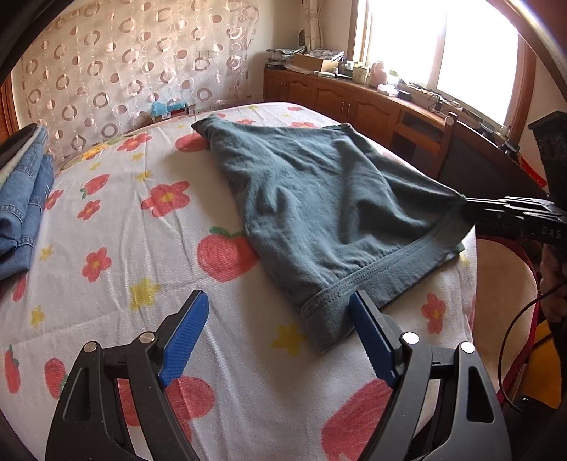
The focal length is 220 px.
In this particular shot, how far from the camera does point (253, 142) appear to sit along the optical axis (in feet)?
0.725

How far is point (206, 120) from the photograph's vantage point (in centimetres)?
24.9

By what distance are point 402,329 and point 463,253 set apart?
129 millimetres

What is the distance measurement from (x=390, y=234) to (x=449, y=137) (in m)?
0.603

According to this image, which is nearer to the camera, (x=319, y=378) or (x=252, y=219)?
(x=319, y=378)

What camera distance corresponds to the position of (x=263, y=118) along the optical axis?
13.96 inches

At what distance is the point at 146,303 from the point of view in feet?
0.407

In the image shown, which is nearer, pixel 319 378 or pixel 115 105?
pixel 319 378

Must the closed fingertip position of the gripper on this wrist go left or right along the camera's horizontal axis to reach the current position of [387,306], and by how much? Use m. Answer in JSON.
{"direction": "right", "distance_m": 0.076}

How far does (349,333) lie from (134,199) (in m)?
0.232

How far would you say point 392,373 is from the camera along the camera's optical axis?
0.191 feet

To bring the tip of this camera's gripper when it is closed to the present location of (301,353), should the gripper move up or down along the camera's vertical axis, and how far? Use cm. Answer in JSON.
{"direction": "down", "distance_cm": 3.1}

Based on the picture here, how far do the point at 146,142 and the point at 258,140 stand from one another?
20.6cm

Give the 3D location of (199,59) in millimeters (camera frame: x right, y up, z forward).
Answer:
(-663, 1530, 1293)

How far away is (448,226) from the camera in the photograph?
162 millimetres

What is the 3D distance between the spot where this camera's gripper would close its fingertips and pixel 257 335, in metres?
0.027

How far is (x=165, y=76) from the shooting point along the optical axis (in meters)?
1.268

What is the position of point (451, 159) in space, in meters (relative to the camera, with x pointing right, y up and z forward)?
(0.551, 0.257, 0.499)

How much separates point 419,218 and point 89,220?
33.8cm

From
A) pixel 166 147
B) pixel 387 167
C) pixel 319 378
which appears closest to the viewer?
pixel 319 378

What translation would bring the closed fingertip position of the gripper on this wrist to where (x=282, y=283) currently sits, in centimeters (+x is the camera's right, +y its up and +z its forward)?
(0.3, 0.7, 0.6)

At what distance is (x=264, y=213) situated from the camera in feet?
0.559

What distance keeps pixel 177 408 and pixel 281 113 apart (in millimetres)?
457

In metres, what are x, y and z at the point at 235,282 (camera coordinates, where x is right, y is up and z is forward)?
(-0.028, -0.028, 0.141)

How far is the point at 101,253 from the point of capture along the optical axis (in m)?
0.146

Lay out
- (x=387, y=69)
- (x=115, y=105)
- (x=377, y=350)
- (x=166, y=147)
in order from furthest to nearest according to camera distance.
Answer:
(x=115, y=105)
(x=387, y=69)
(x=166, y=147)
(x=377, y=350)

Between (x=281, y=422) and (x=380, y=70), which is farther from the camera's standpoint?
(x=380, y=70)
